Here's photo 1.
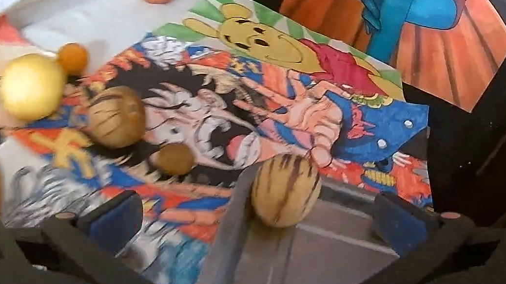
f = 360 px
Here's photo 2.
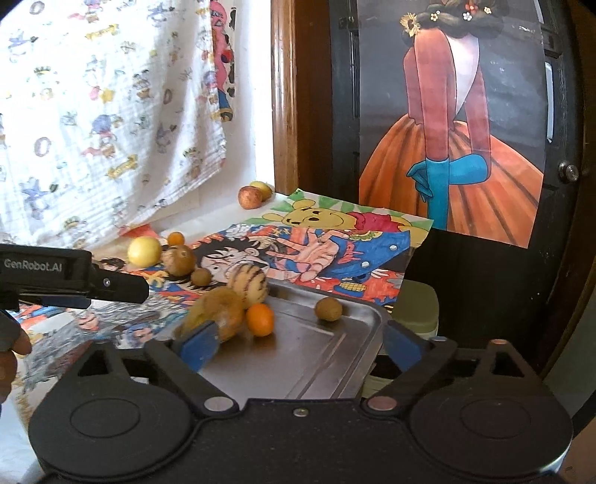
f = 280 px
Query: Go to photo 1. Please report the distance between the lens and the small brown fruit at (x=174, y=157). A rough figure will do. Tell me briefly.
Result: In camera coordinates, the small brown fruit at (x=174, y=157) has a depth of 26 centimetres.
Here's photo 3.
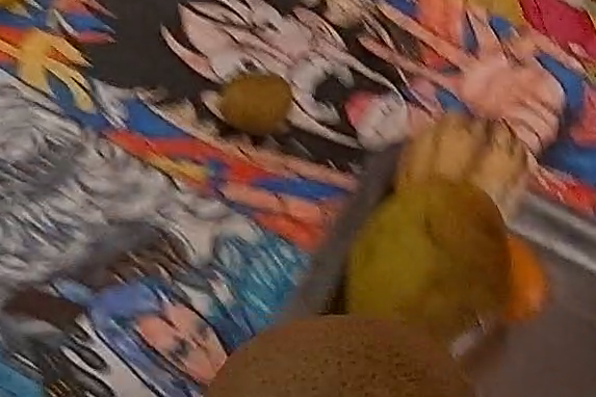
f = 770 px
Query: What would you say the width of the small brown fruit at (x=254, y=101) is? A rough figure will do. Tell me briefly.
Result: The span of the small brown fruit at (x=254, y=101) from edge to edge is 3 centimetres.
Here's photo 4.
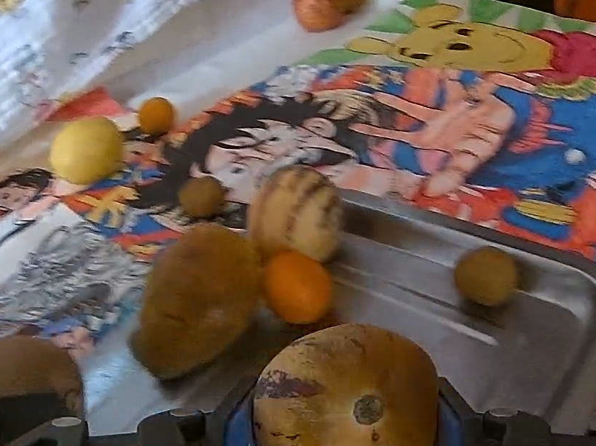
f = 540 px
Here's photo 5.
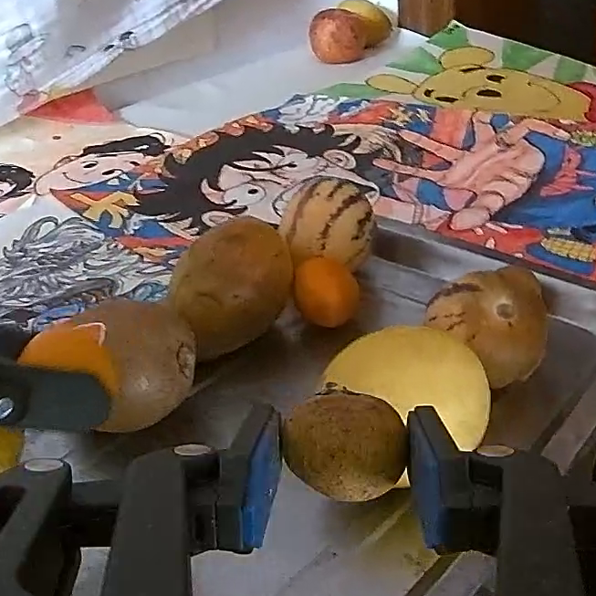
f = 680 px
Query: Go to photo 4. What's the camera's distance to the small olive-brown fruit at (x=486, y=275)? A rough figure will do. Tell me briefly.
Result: In camera coordinates, the small olive-brown fruit at (x=486, y=275) has a depth of 22 centimetres.
